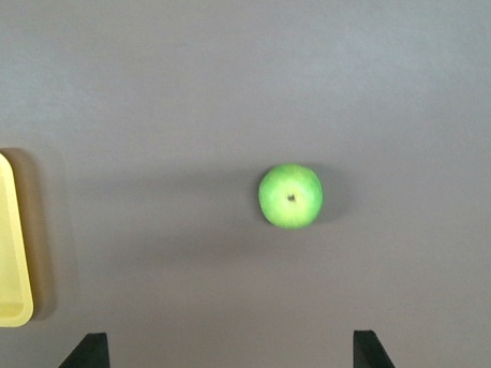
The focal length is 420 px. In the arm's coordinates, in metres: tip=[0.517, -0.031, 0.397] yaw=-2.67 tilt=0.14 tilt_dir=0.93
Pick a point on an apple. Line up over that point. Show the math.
Apple: at (291, 189)
Where the gripper would land: (282, 189)
Error right in the image ≈ 0.010 m
Error up in the image ≈ 0.000 m
Image right, in the arm's axes = (cos(yaw), sin(yaw)) = (cos(-2.67), sin(-2.67)) = (-0.891, -0.454)
Image up, in the arm's axes = (-sin(yaw), cos(yaw)) = (0.454, -0.891)
Move = error right × image right + error up × image up = 0.010 × (-0.891, -0.454) + 0.000 × (0.454, -0.891) = (-0.009, -0.005) m
New position = tip + move = (0.517, -0.031) + (-0.009, -0.005) = (0.508, -0.036) m
Length of the move = √((-0.009)² + (-0.005)²) = 0.010 m
Lined up to begin with (within 0.02 m)? 0.010 < 0.02, so yes
